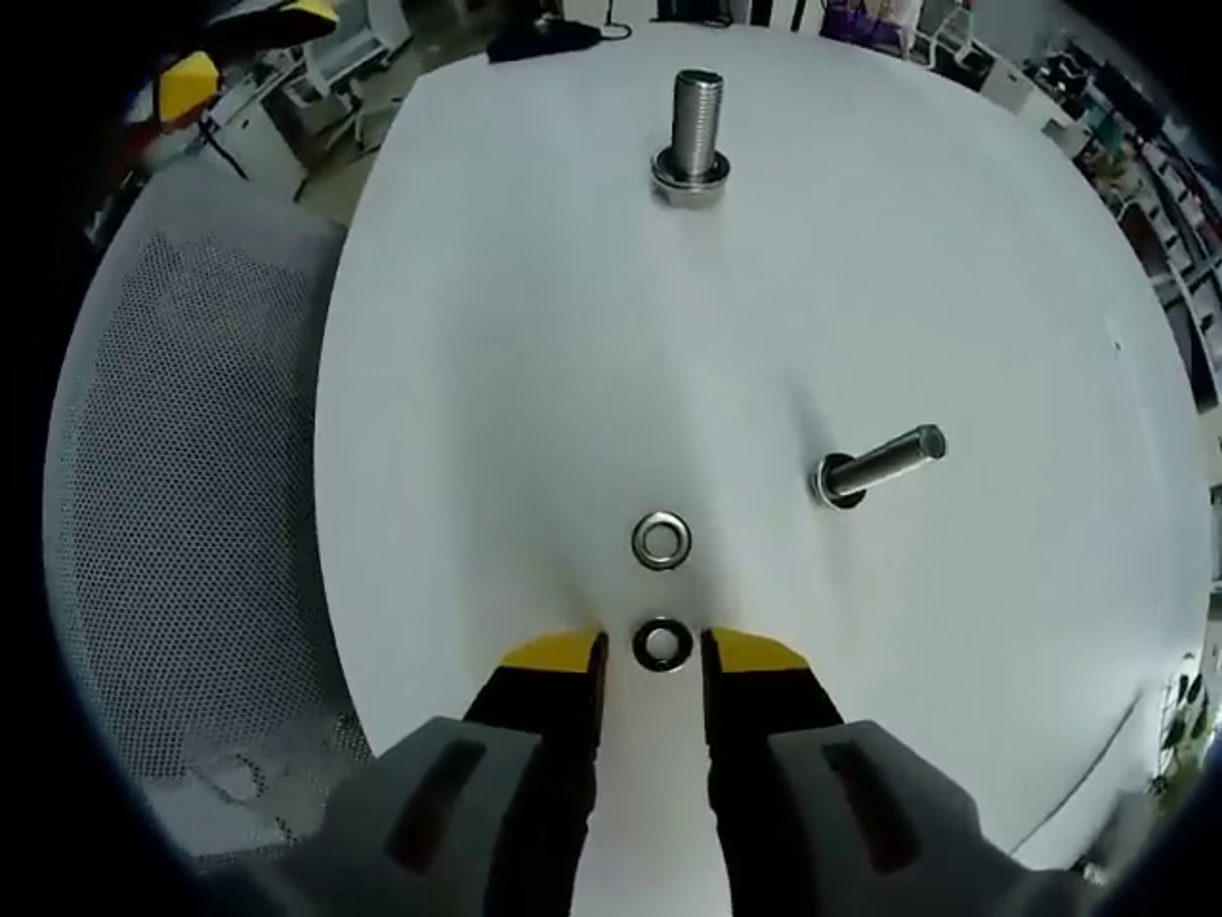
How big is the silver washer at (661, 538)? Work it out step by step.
True size ≈ 2.0 cm
Endpoints: (661, 511), (661, 570)
Size in the image = 570 - 511 = 59 px
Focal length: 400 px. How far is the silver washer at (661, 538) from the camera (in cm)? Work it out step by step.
Depth = focal length · true size / size in the image = 400 · 2.0 / 59 = 13.6 cm
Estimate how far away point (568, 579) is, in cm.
12.8
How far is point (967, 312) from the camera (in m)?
0.152
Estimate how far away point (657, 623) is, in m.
0.124
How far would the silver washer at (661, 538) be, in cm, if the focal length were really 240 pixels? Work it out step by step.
Depth = focal length · true size / size in the image = 240 · 2.0 / 59 = 8.1 cm
